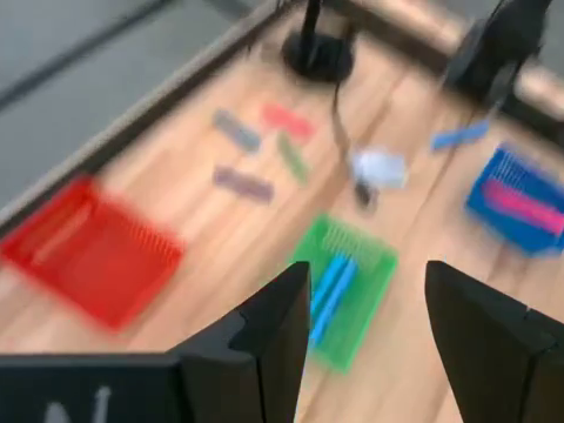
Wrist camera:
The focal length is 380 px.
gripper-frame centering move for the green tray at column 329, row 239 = 2.1 centimeters to the left and 14.4 centimeters down.
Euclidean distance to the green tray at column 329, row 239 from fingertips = 38.8 centimeters.
